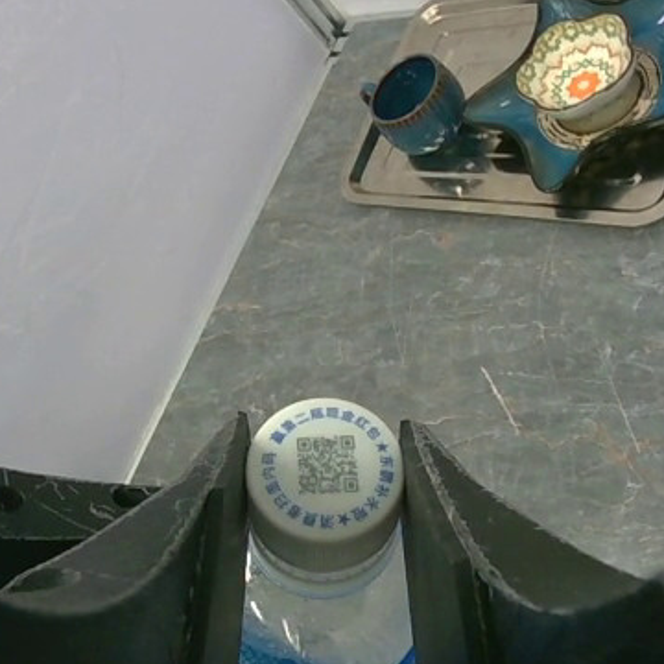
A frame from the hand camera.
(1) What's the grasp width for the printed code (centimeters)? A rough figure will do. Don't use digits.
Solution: One centimetre.
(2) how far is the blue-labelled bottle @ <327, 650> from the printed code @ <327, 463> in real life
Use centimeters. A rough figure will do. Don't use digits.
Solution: Five centimetres.
